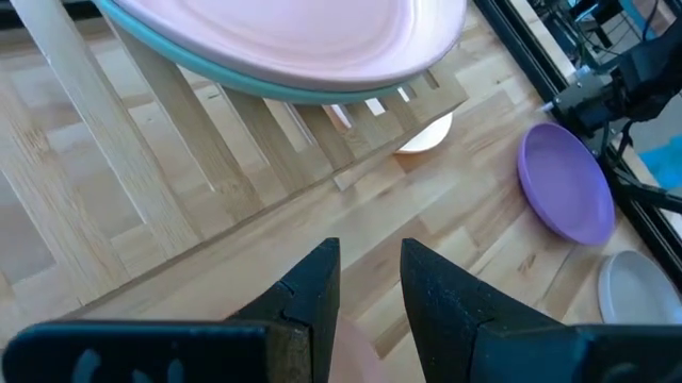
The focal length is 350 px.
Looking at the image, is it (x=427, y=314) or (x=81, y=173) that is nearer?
(x=427, y=314)

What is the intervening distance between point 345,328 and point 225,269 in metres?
0.121

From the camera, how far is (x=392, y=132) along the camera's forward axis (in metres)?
0.193

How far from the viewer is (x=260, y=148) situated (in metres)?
0.154

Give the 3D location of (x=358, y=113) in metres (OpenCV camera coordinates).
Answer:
(0.008, -0.044, 0.186)

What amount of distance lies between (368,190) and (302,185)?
0.230 m

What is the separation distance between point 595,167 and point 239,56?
633 mm

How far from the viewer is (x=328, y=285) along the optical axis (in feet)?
0.241

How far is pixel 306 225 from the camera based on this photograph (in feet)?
1.104

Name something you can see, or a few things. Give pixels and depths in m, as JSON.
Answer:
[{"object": "teal plate", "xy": [213, 78], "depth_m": 0.131}]

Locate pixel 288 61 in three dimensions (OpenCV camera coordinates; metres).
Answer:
(-0.022, -0.053, 0.136)

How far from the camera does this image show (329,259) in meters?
0.088

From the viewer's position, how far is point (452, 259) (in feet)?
1.312

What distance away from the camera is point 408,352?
33.6 cm

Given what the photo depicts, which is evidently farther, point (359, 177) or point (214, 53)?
point (359, 177)

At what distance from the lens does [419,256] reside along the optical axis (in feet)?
0.296

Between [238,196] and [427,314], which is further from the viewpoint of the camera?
[238,196]

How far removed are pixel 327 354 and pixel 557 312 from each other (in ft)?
1.562
